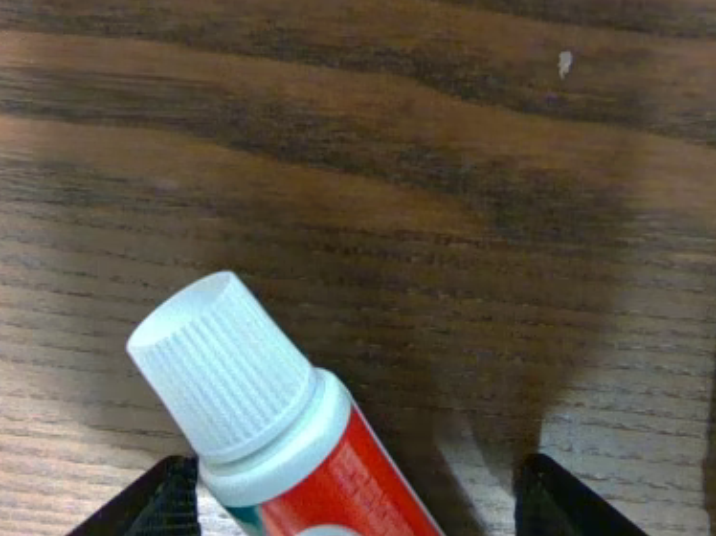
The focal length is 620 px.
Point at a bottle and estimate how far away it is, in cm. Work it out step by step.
Pixel: (297, 471)
Edge pixels: (237, 521), (369, 429)
Apparent span = √((369 − 237)² + (521 − 429)²) = 161 px
Actual span ≈ 2.1 cm
Distance = focal length × actual span ÷ apparent span = 620 × 2.1 ÷ 161 = 8.1 cm
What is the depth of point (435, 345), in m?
0.088
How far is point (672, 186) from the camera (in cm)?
7.8
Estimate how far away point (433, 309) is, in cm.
8.6
